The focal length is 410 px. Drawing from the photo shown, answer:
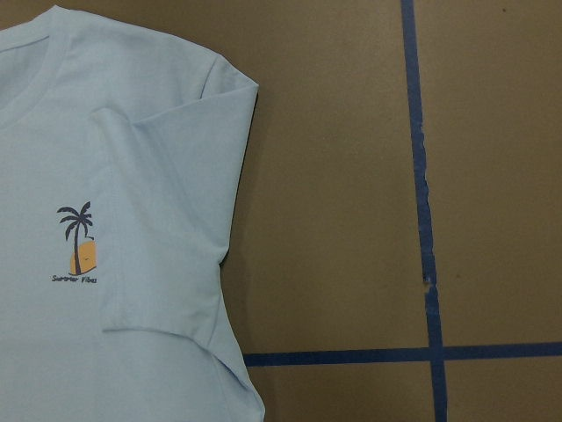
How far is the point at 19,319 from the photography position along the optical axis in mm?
339

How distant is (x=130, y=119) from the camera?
350 mm

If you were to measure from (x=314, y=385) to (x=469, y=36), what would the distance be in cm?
30.1

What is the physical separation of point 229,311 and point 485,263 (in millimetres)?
200

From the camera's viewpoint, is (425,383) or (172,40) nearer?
(425,383)

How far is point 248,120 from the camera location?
0.334 meters

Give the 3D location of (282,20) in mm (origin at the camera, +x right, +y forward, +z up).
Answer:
(0, 345, 160)

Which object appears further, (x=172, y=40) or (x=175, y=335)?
(x=172, y=40)

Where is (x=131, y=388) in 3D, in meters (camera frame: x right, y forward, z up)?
(-0.120, 0.323, -0.142)

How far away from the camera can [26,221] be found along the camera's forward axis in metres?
0.350

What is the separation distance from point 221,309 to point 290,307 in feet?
0.176

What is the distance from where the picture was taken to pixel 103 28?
0.360 meters

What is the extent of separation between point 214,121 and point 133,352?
19.6cm

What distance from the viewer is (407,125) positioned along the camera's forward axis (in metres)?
0.324

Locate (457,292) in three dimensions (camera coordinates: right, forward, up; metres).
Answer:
(0.132, 0.306, -0.062)

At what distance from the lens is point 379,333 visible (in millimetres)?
309

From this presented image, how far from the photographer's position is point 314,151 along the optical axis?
1.083ft

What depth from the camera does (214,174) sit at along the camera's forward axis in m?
0.331

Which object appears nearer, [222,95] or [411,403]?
[411,403]

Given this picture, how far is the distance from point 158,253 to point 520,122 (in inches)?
11.95

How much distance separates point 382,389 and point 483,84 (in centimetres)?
24.9
